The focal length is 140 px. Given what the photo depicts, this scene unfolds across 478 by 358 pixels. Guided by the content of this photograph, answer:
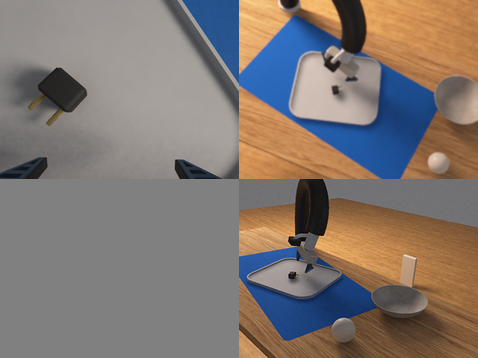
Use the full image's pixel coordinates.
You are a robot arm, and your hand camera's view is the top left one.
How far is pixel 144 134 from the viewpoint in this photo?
5.11 inches

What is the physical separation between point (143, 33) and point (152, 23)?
0.018m

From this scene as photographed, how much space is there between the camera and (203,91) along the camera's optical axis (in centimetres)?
14.9

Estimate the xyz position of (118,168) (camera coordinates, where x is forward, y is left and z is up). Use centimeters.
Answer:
(12.0, 0.1, -6.8)

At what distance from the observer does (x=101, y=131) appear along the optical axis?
0.124m

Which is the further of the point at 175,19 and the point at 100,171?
the point at 175,19

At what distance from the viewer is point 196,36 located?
0.159 metres

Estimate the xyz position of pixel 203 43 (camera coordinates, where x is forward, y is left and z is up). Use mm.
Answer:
(155, -93, 52)

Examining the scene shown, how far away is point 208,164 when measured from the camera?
134 millimetres

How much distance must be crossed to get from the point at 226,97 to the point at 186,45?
0.233 feet

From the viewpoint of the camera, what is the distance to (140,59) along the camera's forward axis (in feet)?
0.475

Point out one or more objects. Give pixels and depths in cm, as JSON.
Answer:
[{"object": "tray", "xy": [127, 84], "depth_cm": 13.7}, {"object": "plug", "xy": [60, 93], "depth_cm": 10.5}]

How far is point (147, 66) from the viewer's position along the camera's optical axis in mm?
144

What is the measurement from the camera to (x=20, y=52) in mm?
127

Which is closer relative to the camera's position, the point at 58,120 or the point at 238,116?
the point at 58,120

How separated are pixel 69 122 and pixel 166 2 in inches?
6.70

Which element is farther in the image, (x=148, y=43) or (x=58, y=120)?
(x=148, y=43)

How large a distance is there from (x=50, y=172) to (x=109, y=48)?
12.1 cm
